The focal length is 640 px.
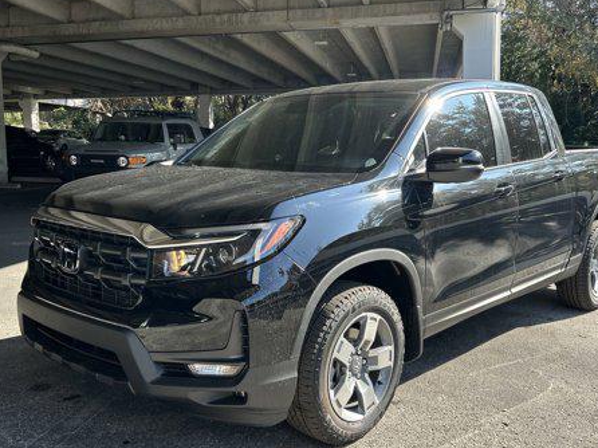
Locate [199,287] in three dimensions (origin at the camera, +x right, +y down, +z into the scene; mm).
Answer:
(-448, 285, 2866)

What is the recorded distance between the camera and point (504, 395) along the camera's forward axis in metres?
3.94

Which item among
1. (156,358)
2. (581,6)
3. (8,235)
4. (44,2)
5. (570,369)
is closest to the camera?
(156,358)

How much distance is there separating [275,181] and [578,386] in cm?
236

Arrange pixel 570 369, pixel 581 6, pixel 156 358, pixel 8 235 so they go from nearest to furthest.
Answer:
pixel 156 358 → pixel 570 369 → pixel 8 235 → pixel 581 6

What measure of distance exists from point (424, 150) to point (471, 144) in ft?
1.95

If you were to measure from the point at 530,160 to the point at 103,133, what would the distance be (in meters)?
11.0

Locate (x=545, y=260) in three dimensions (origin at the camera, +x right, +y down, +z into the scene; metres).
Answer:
(1.84, 0.27, 4.79)

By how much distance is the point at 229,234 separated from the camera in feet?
9.54

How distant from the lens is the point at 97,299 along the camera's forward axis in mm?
3155

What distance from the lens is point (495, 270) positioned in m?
4.25

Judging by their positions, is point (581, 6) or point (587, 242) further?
point (581, 6)

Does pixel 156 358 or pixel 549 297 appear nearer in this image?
pixel 156 358

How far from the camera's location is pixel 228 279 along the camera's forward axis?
9.37 feet

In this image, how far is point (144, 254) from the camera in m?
2.98

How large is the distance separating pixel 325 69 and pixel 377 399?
891 inches

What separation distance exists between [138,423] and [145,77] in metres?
26.4

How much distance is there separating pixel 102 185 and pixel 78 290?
67 cm

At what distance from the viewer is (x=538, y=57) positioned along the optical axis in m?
25.7

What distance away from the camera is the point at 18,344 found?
4794mm

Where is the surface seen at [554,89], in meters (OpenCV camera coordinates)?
(10.55, -5.57, 26.46)

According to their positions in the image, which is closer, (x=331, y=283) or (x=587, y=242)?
(x=331, y=283)

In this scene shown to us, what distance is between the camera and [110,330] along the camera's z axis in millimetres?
2937
